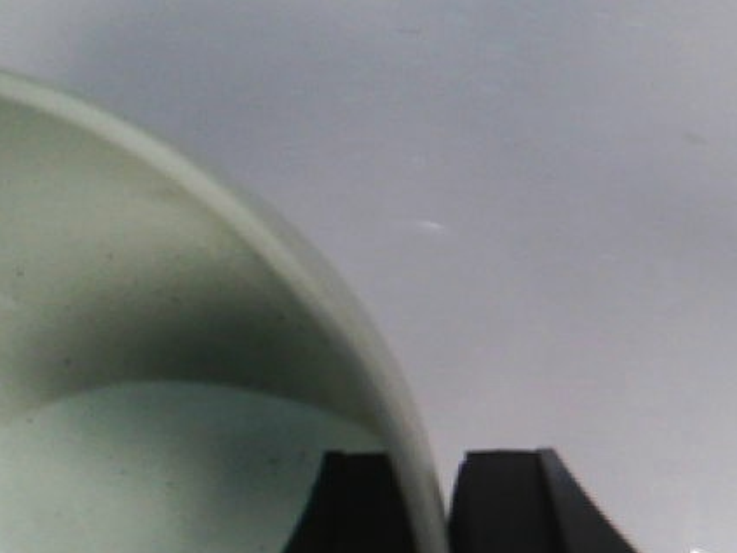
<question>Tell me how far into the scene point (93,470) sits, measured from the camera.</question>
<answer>Approximately 15.8 cm.</answer>
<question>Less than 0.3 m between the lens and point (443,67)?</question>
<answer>Yep.</answer>
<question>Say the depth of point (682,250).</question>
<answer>Approximately 20.6 cm.</answer>
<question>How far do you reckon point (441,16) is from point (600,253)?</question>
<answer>Approximately 7.3 cm.</answer>
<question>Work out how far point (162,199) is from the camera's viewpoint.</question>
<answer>Approximately 14.7 cm.</answer>
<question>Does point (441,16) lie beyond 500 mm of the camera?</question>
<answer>Nope.</answer>
